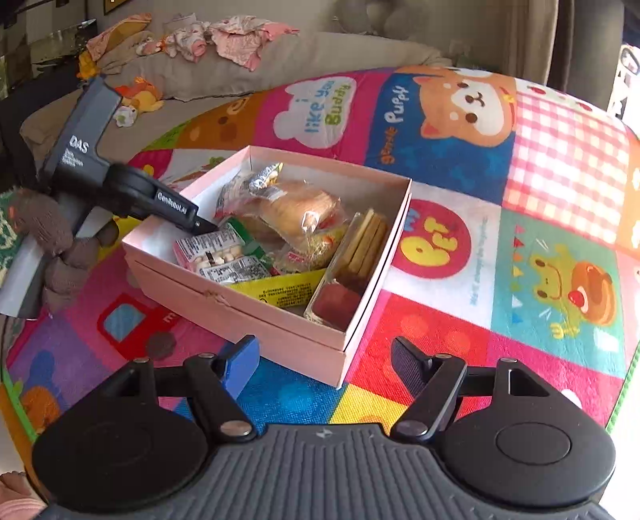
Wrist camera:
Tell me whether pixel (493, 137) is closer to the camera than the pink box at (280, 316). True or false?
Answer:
False
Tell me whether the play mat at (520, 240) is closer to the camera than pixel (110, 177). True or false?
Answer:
False
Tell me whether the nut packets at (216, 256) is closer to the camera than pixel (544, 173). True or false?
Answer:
True
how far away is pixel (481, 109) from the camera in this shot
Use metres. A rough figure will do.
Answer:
Looks like 0.32 metres.
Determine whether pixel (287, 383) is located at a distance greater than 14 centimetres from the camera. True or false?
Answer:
True
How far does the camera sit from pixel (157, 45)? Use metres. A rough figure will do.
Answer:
Pixel (157, 45) sits about 1.12 metres away.
